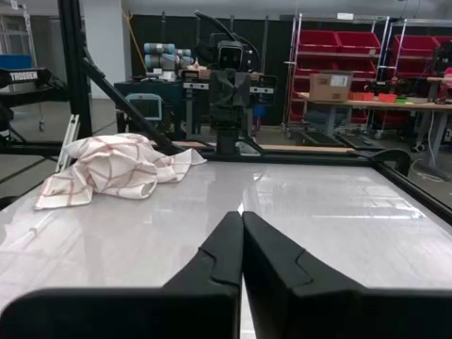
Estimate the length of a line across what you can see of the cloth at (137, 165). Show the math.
Real size: about 32.4 cm
Opposite edges: (54, 174), (203, 158)
Size in the image = sqrt((203 - 54)^2 + (174 - 158)^2) = 150 px
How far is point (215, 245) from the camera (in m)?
0.077
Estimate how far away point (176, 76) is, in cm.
273.6
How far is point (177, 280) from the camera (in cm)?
6.1
